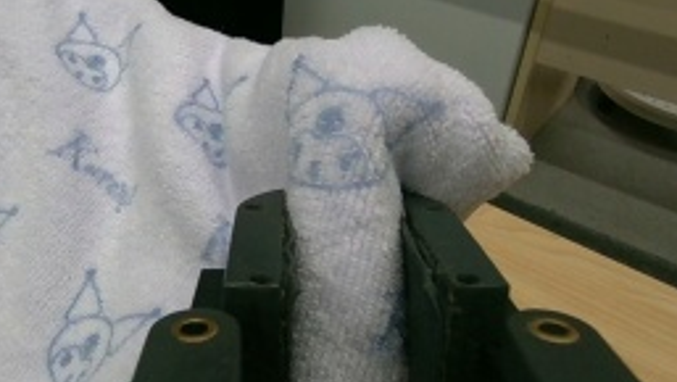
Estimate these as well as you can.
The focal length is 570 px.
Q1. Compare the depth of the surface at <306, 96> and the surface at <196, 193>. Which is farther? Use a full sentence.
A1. Of the surface at <306, 96> and the surface at <196, 193>, the one sitting further away is the surface at <196, 193>.

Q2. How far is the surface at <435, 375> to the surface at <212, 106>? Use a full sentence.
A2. The Euclidean distance from the surface at <435, 375> to the surface at <212, 106> measures 9.6cm.

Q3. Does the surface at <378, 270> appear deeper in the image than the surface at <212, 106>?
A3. Nope

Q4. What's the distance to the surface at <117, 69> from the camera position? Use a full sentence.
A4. From the viewpoint of this photo, the surface at <117, 69> is 15.7cm away.

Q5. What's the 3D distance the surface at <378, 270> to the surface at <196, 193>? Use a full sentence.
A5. The straight-line distance between the surface at <378, 270> and the surface at <196, 193> is 5.4cm.

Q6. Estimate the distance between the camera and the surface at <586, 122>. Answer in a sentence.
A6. The distance between the camera and the surface at <586, 122> comes out to 179.7cm.

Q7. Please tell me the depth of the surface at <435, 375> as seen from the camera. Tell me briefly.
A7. The surface at <435, 375> lies at roughly 7.6cm from the camera.

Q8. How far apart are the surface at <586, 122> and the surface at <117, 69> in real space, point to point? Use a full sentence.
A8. From the surface at <586, 122> to the surface at <117, 69> it is 183.5cm.

